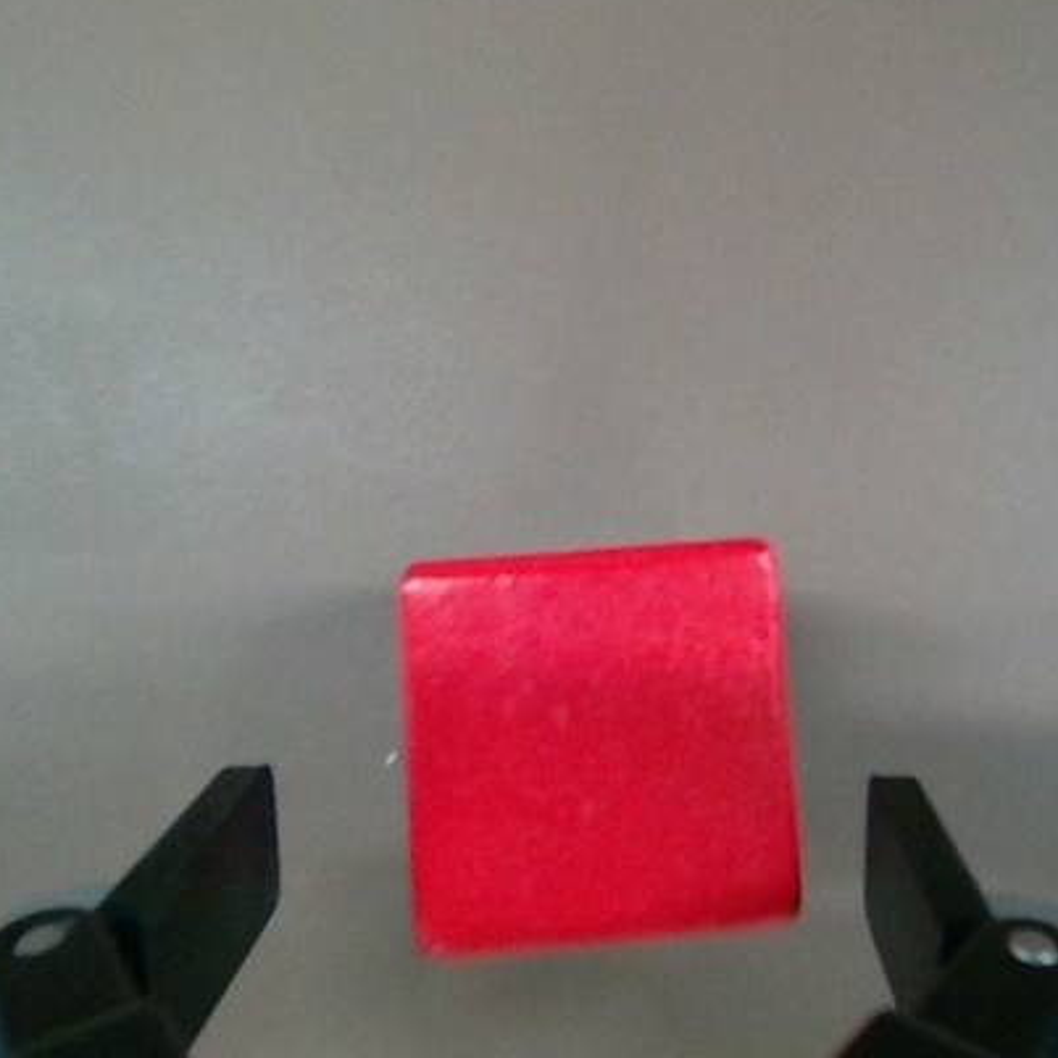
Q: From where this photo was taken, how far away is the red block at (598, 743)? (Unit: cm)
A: 13.2 cm
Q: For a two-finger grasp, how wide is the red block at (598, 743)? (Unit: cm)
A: 5.0 cm
